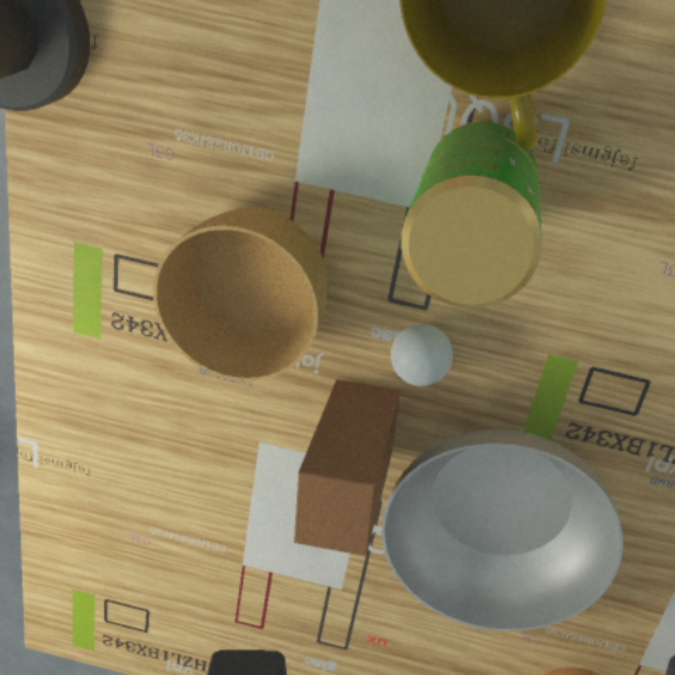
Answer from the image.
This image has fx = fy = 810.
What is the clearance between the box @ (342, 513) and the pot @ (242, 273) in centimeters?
3.9
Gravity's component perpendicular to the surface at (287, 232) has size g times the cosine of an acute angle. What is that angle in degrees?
84
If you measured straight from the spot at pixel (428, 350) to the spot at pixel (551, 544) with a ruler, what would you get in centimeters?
19.6
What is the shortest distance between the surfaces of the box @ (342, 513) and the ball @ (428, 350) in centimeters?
2.2
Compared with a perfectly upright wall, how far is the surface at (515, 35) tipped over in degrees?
90
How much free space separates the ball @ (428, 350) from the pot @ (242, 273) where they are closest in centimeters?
4.8
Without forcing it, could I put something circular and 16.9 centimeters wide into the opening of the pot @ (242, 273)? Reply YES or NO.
NO
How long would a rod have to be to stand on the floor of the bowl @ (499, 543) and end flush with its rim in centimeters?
4.5
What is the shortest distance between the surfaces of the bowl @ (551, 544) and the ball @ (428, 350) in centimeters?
4.0
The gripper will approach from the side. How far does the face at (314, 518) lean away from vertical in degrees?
90
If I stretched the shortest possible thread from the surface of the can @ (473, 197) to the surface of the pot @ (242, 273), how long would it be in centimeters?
7.6
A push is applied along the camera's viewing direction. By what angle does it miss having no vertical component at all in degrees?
61
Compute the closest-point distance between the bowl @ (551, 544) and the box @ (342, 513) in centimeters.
0.6
